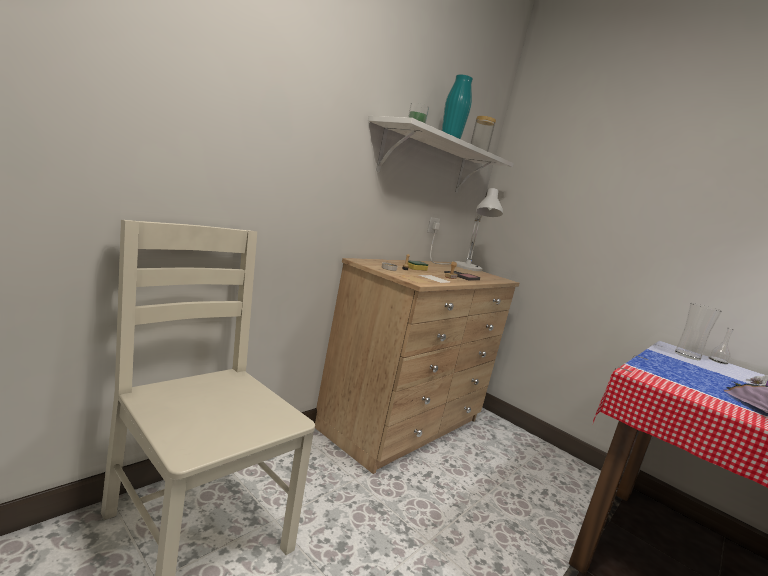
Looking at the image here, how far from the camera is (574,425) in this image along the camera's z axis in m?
2.333

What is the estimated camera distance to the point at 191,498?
1.499 metres

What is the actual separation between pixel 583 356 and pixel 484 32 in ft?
5.797

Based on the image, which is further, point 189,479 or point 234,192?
point 234,192

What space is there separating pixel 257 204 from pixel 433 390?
1117mm

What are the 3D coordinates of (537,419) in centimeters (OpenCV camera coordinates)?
(88.4, 75.8, 245.8)

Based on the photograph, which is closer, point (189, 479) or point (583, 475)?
point (189, 479)

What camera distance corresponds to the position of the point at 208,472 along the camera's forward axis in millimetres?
1057

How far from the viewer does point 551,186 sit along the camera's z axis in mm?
2382

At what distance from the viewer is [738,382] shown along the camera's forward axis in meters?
1.563

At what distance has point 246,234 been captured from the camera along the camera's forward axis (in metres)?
1.433

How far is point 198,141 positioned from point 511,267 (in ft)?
6.058

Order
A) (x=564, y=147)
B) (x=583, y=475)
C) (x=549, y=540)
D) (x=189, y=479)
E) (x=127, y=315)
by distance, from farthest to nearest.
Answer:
(x=564, y=147), (x=583, y=475), (x=549, y=540), (x=127, y=315), (x=189, y=479)

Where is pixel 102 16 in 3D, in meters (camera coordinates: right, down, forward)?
(-0.701, -0.676, 1.063)

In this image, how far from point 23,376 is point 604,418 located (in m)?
2.429

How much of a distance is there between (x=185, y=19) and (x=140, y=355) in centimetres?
101.3

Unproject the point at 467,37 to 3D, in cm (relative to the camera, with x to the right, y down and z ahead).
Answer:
(40.9, -122.8, 209.2)

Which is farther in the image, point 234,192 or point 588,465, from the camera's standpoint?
point 588,465

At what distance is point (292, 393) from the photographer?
192.7cm

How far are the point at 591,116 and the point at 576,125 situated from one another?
80mm

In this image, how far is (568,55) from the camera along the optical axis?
230.5cm

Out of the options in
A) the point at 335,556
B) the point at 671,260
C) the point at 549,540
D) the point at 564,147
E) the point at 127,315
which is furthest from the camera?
the point at 564,147

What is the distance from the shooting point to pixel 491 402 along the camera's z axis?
264.3 cm
